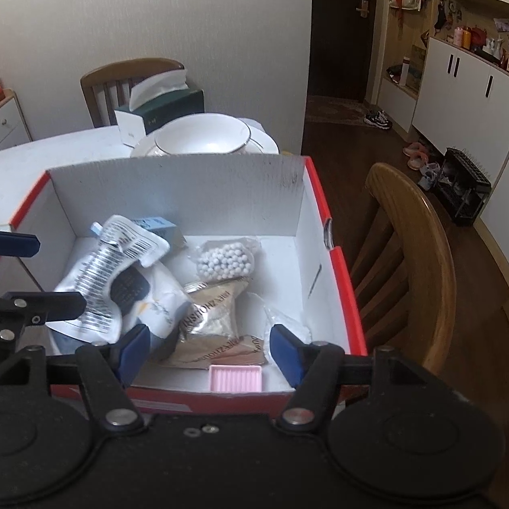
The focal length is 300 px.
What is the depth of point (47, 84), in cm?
99.6
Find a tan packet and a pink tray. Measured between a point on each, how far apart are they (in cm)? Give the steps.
Tan packet: pixel (213, 312), depth ~ 22.7 cm
Pink tray: pixel (236, 378), depth ~ 23.7 cm
Gap in the image plane ~ 6.2 cm
Depth gap = 23.7 - 22.7 = 1.0 cm
Distance = sqrt(gap in the image plane**2 + depth gap**2) = sqrt(6.2**2 + 1.0**2) = 6.3 cm
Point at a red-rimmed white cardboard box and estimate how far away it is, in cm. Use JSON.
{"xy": [177, 186], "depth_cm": 29.7}
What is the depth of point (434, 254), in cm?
28.1
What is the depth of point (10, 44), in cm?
80.1
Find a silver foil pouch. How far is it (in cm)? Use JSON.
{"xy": [105, 275], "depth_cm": 21.6}
